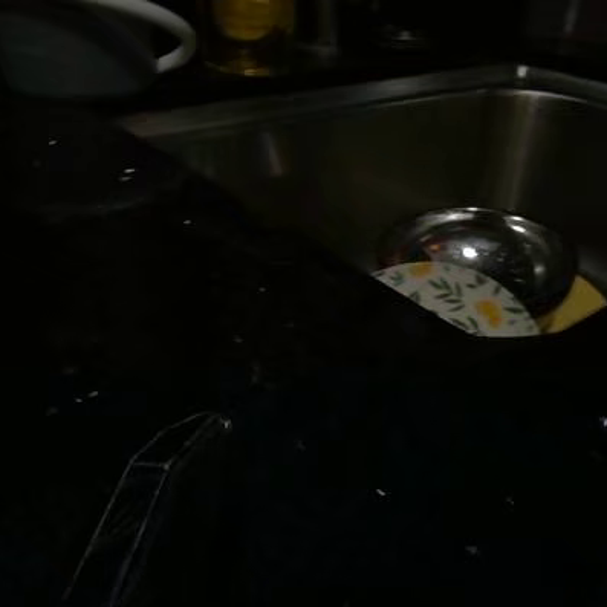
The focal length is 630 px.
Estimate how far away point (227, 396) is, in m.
0.155
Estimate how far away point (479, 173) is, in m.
0.678
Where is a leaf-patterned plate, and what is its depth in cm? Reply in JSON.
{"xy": [464, 297], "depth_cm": 47.1}
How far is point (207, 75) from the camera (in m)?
0.503
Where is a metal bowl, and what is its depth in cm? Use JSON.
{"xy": [511, 248], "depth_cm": 55.3}
